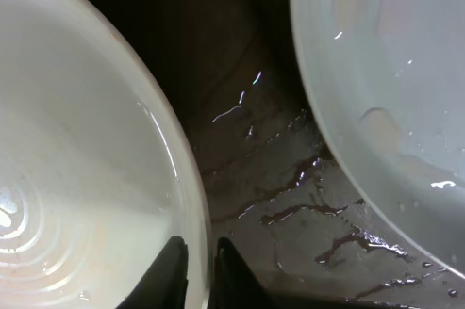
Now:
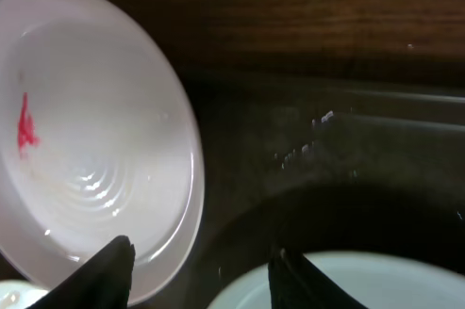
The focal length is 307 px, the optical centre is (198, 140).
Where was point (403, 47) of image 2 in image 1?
out of view
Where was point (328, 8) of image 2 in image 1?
out of view
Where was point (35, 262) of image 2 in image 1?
out of view
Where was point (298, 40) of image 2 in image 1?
out of view
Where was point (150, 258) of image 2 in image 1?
out of view
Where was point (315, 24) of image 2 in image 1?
out of view
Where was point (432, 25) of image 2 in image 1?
out of view
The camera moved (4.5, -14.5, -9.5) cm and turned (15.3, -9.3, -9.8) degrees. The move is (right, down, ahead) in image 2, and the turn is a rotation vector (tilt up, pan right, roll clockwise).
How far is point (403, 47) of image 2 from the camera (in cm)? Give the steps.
Match in image 1: out of view, so can't triangulate
Estimated depth ≈ 13.7 cm
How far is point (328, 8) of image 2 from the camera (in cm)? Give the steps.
Match in image 1: out of view, so can't triangulate
Estimated depth ≈ 14.7 cm
